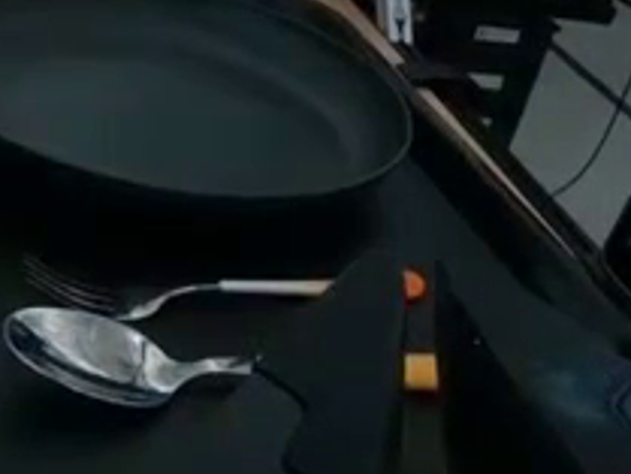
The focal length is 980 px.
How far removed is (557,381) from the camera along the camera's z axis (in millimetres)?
75

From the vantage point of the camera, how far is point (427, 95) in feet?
2.04

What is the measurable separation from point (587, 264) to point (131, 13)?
31.2cm

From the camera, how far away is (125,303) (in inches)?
15.21

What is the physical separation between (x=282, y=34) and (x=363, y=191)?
0.606 feet

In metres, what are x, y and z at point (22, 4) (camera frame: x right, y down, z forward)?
(-0.167, -0.133, 0.552)

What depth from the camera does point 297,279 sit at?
0.43 m

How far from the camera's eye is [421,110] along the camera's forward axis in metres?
0.58

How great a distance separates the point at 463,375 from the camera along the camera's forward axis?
0.10 meters

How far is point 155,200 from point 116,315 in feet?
0.18

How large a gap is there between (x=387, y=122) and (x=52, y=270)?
21.4 cm

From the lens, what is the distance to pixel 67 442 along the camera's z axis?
321 millimetres

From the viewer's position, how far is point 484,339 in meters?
0.09

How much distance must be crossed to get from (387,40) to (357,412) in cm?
66.3

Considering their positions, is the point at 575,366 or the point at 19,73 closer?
the point at 575,366

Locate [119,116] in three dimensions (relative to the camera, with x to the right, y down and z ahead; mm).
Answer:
(-102, -64, 510)

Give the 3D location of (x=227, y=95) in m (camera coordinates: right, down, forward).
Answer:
(-0.050, -0.083, 0.563)

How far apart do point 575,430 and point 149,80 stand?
19.98 inches

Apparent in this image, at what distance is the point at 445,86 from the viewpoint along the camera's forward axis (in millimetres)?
646
